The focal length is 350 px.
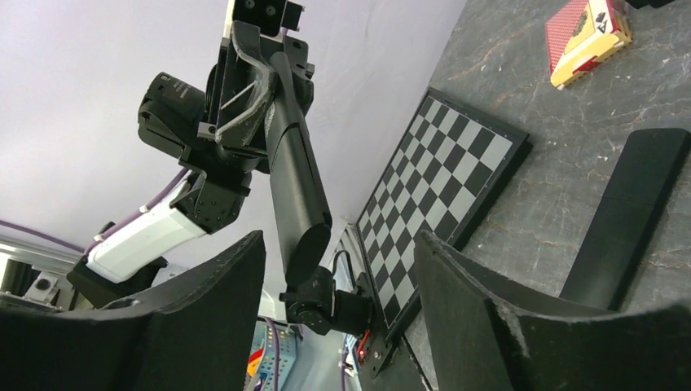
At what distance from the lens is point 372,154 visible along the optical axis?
2.673ft

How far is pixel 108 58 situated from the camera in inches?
26.27

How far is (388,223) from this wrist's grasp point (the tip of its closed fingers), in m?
0.45

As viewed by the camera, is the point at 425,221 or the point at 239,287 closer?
the point at 239,287

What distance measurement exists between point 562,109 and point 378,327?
369mm

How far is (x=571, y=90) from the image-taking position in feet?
1.15

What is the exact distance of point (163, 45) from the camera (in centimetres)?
67.6

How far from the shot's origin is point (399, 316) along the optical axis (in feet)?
1.51

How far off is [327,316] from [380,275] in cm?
10.3

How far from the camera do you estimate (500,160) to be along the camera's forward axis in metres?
0.38

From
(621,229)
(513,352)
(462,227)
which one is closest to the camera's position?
(513,352)

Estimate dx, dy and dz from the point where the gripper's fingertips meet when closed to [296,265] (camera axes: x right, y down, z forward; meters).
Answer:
(-0.018, 0.011, -0.007)

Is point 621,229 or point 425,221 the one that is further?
point 425,221

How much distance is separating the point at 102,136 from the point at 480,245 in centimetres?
73.7

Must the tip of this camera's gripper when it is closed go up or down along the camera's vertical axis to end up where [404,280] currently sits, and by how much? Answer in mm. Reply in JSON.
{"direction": "down", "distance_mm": 98}

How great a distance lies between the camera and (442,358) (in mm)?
108

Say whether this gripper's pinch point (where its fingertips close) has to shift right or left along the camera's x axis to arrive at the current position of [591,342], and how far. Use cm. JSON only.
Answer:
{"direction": "right", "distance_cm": 3.5}

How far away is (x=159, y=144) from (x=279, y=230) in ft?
0.83

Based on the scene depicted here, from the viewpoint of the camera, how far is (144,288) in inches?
19.56

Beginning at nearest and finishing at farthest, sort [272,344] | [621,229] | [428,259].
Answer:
[428,259] < [621,229] < [272,344]

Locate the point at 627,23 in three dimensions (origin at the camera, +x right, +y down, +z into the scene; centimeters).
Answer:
(25.7, -15.7, 31.6)

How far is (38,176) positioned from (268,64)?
2.492 ft

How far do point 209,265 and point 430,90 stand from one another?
0.60 m

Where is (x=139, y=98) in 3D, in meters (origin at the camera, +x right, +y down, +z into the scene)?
(-0.408, -0.197, 0.699)

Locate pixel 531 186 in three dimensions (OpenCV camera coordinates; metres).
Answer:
(0.191, -0.010, 0.356)

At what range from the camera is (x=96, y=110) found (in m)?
0.69
